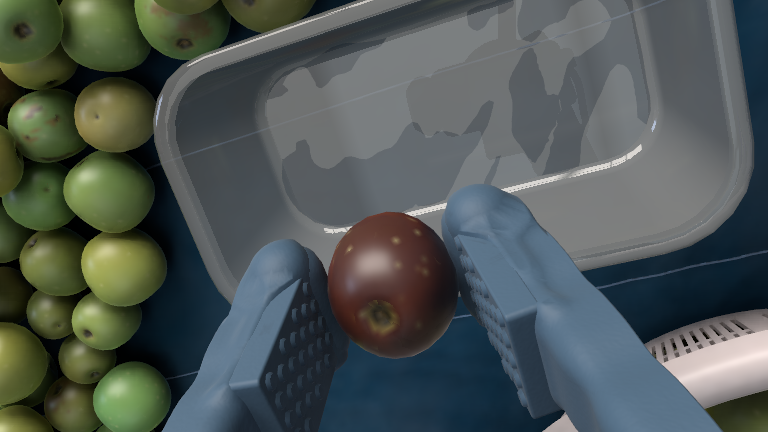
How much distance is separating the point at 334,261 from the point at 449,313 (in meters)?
0.024

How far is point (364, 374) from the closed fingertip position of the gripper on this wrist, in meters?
0.159

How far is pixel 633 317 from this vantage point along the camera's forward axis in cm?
24.9

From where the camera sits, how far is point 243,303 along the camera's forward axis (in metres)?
0.122

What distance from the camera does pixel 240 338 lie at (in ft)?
0.366

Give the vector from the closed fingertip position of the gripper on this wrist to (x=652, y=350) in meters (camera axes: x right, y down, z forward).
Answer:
(0.095, 0.036, 0.095)

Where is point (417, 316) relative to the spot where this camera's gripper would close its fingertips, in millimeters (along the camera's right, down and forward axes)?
(4, 6, -20)

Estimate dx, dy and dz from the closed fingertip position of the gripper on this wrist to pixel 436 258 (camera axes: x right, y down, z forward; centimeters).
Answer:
(0.8, -0.4, -1.5)

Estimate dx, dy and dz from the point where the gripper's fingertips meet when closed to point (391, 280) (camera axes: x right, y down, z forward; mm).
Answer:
(-1, -1, -21)

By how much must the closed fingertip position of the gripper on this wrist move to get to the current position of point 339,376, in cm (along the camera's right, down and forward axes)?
(-2.2, 5.9, 15.0)

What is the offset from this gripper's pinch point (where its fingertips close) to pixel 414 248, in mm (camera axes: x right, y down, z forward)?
(4, -6, -17)

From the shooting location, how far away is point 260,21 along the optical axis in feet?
0.675

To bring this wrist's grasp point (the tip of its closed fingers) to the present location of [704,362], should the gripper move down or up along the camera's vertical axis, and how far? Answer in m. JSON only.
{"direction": "down", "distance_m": 0.024}

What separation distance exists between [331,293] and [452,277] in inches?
0.92

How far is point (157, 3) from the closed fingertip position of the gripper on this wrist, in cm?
11.7

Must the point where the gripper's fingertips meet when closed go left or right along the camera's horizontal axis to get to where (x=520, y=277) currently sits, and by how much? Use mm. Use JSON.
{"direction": "right", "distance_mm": 20}

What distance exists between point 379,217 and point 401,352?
2.7 centimetres

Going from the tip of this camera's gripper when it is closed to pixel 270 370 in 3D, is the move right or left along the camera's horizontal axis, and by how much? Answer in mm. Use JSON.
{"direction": "left", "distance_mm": 20}

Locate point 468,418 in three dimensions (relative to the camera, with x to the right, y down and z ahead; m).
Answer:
(0.037, 0.089, 0.280)

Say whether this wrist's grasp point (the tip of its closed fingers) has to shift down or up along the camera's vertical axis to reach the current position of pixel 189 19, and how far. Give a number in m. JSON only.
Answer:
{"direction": "up", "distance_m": 0.076}
